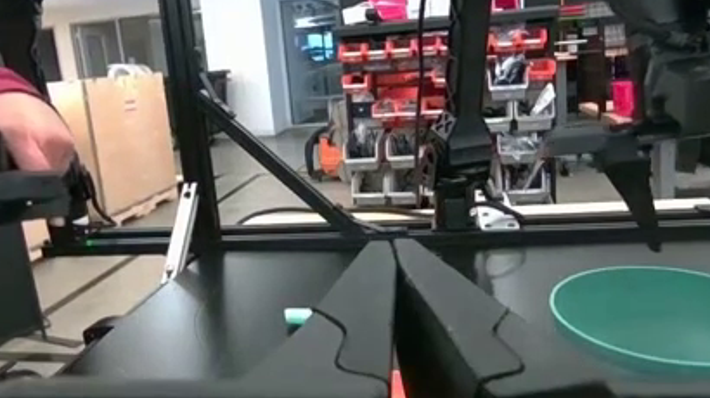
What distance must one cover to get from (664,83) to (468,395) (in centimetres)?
38.5

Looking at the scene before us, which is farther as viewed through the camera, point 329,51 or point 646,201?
point 329,51

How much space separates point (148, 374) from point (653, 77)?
1.559 feet

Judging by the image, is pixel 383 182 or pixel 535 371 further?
pixel 383 182

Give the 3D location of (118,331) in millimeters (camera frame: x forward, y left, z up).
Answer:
(589, 250, -139)

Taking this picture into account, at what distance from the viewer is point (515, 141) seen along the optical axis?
218.6cm

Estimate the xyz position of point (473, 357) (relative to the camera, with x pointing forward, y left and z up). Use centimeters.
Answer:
(6.4, -1.3, -1.8)

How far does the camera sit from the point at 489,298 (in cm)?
8.0

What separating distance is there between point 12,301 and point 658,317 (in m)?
2.679

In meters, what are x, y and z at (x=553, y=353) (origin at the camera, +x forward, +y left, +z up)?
(0.064, -0.022, -0.017)

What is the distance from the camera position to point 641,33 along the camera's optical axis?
0.400m

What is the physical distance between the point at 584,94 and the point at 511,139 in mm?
821

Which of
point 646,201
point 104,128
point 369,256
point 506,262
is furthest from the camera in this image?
point 104,128

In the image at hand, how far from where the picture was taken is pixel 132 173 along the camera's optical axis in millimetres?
3760

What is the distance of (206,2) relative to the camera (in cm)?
505.4

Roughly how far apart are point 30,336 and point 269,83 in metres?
3.208

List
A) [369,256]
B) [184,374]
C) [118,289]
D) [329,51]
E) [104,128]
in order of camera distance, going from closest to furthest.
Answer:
[369,256] < [184,374] < [118,289] < [104,128] < [329,51]

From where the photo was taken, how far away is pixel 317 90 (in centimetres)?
517.0

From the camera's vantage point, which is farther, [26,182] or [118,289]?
[118,289]

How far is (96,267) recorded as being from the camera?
11.050 feet

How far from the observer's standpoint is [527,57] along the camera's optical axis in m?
2.196

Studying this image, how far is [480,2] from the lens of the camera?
0.636 meters

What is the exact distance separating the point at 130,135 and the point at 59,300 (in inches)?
50.15
